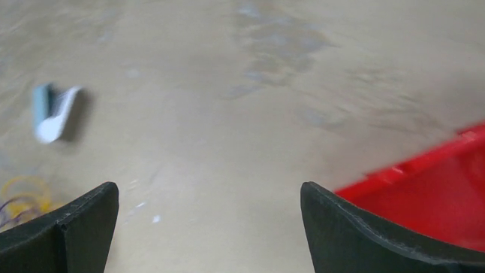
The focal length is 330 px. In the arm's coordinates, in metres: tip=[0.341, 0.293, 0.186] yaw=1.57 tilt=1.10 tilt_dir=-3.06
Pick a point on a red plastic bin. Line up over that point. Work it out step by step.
Red plastic bin: at (450, 193)
Where the gripper would land: (240, 205)
Offset right in the picture ≈ 0.189 m
Offset up in the picture ≈ 0.009 m
Picture right, in the arm's axes = (cos(yaw), sin(yaw)) = (cos(1.57), sin(1.57)) = (0.001, 1.000)
Picture up, in the arm's axes = (-sin(yaw), cos(yaw)) = (-1.000, 0.001)
Move = offset right × picture right + offset up × picture up = 0.189 × (0.001, 1.000) + 0.009 × (-1.000, 0.001) = (-0.009, 0.189) m
Goal = tip + move = (0.341, 0.293) + (-0.009, 0.189) = (0.332, 0.482) m
Length of the move = √((-0.009)² + 0.189²) = 0.189 m
Already lined up (within 0.02 m)? 0.189 ≥ 0.02, so no
